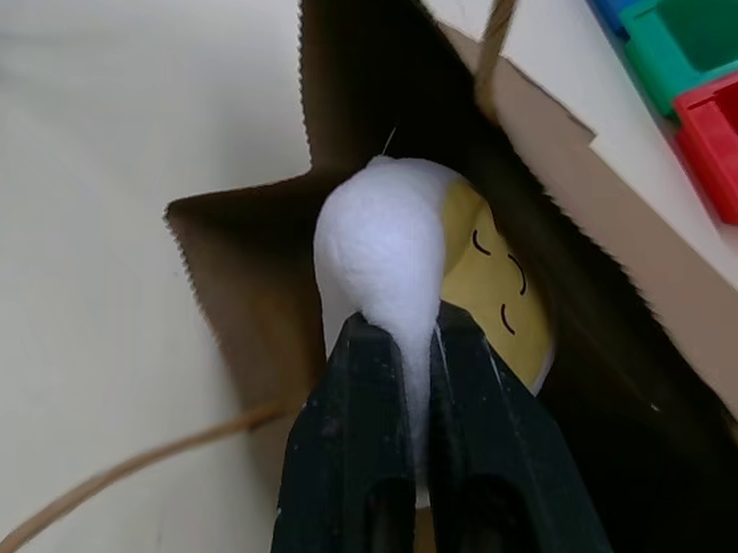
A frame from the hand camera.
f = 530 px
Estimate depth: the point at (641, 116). Around 464 mm
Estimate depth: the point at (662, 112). Around 473 mm
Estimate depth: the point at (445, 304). Around 89 mm
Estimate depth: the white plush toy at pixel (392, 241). Around 84 mm
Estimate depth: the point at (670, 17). Around 502 mm
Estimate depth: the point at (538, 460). Around 62 mm
